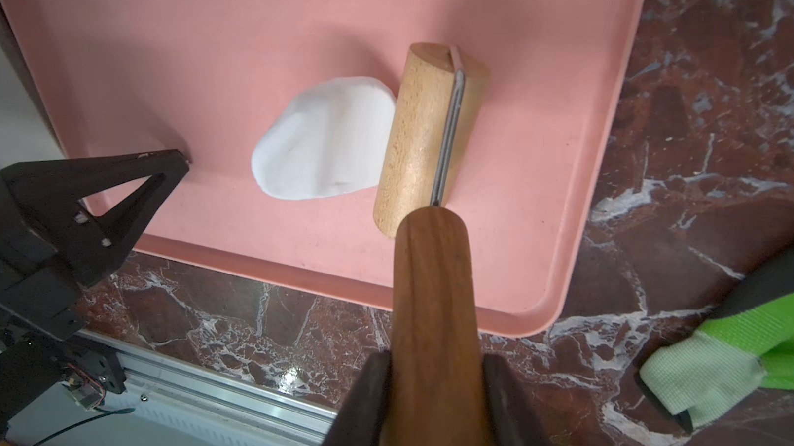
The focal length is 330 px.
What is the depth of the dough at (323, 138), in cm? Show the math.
True size ~ 6.0 cm
Endpoints: (318, 85), (329, 196)
Size in pixels = sqrt((329 - 318)**2 + (196 - 85)**2) = 112 px
Depth = focal length * true size / size in pixels = 330 * 6.0 / 112 = 17.7 cm
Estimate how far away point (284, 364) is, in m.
0.33
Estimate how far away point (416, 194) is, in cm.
16.1
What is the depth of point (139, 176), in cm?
22.0
